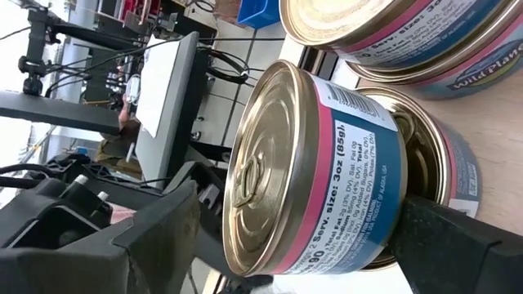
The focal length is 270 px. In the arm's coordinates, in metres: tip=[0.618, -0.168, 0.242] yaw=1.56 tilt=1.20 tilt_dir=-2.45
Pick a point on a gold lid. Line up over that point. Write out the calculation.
Gold lid: pixel (270, 135)
Spot straight below the gripper: (289, 193)
Gap right in the image ~ 0.008 m (measured in the arm's xy plane; from this camera angle, the point appears left of the landing spot)
Gap up in the image ~ 0.020 m
Image right, in the arm's axes = (cos(yaw), sin(yaw)) = (cos(1.56), sin(1.56)) = (0.011, 1.000)
Image up, in the arm's axes = (-sin(yaw), cos(yaw)) = (-1.000, 0.011)
Move = gap right * image right + gap up * image up = 0.008 * (0.011, 1.000) + 0.020 * (-1.000, 0.011) = (-0.020, 0.008) m
Goal = tip + move = (0.618, -0.168) + (-0.020, 0.008) = (0.598, -0.160) m
Distance to move = sqrt((-0.020)**2 + 0.008**2) = 0.022 m
Already lined up (within 0.02 m)? 0.022 >= 0.02, so no
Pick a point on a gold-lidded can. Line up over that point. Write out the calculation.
Gold-lidded can: pixel (316, 184)
Spot straight below the gripper: (289, 193)
Gap right in the image ~ 0.028 m
Gap up in the image ~ -0.005 m (measured in the arm's xy plane; from this camera angle, the point appears above the landing spot)
Image right, in the arm's axes = (cos(yaw), sin(yaw)) = (cos(1.56), sin(1.56)) = (0.011, 1.000)
Image up, in the arm's axes = (-sin(yaw), cos(yaw)) = (-1.000, 0.011)
Move = gap right * image right + gap up * image up = 0.028 * (0.011, 1.000) + (-0.005) * (-1.000, 0.011) = (0.005, 0.028) m
Goal = tip + move = (0.618, -0.168) + (0.005, 0.028) = (0.623, -0.140) m
Distance to move = sqrt(0.005**2 + 0.028**2) = 0.028 m
Already lined up (within 0.02 m)? 0.028 >= 0.02, so no
